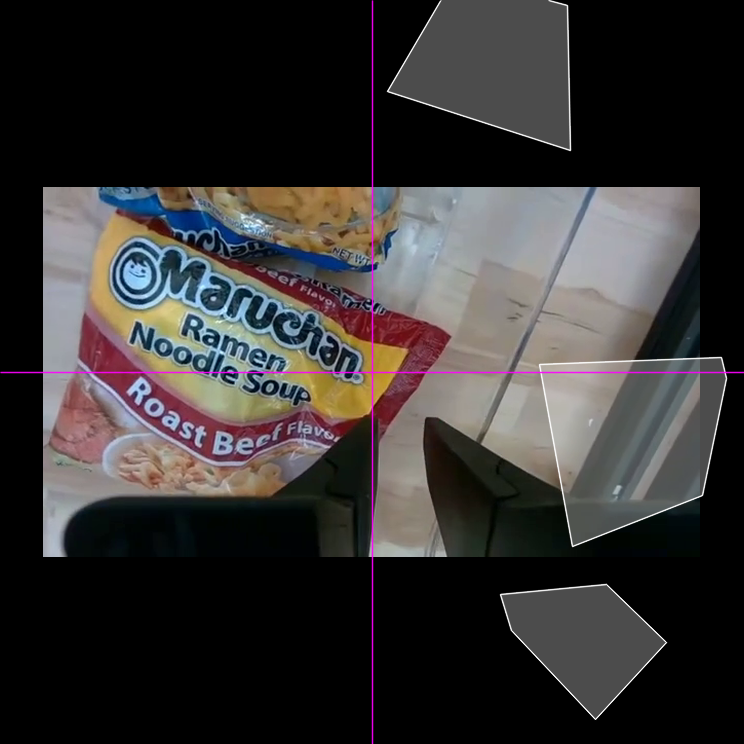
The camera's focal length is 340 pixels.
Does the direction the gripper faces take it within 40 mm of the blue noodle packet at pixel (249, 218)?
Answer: no
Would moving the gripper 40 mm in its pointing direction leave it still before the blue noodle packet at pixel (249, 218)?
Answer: no
